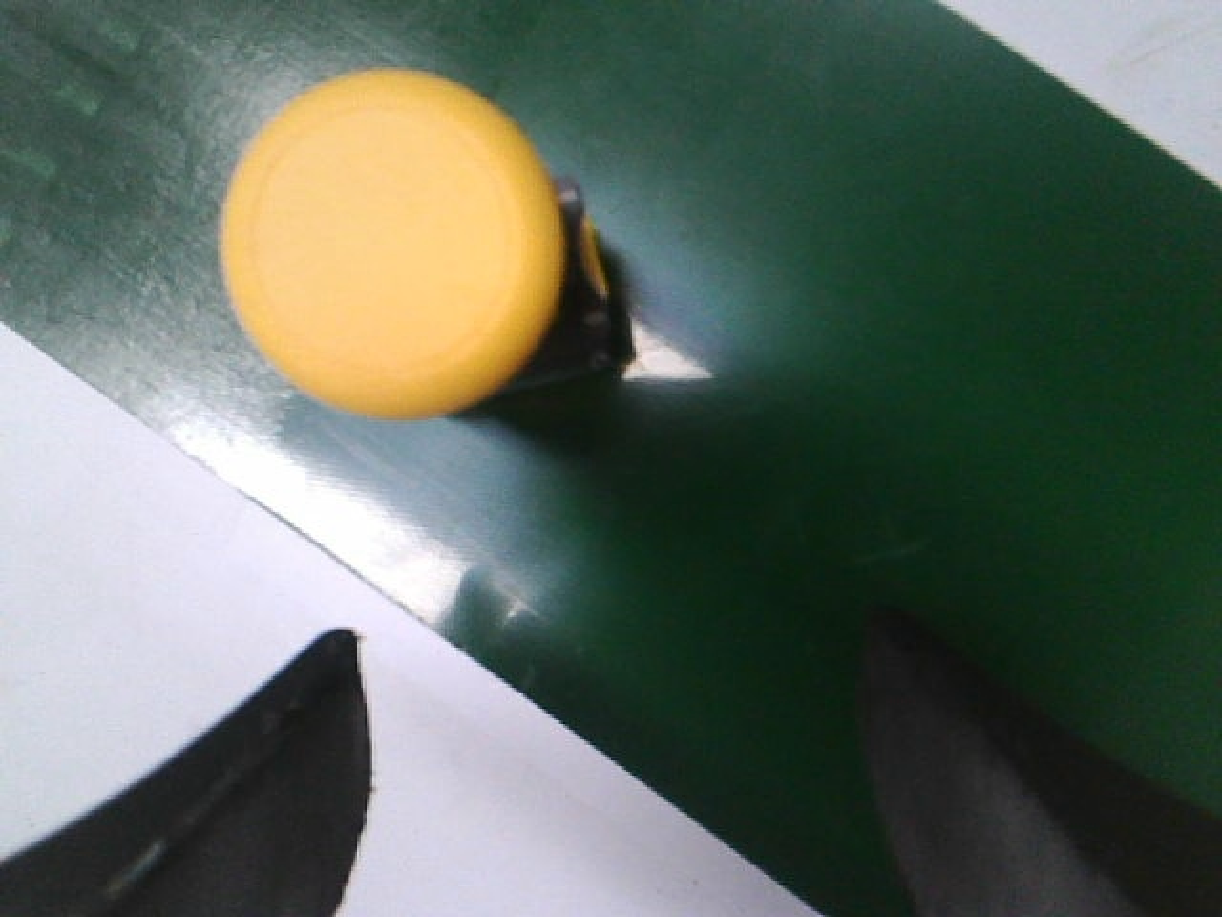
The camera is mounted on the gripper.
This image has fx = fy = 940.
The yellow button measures 3.5 centimetres across.
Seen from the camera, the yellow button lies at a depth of 9.4 centimetres.
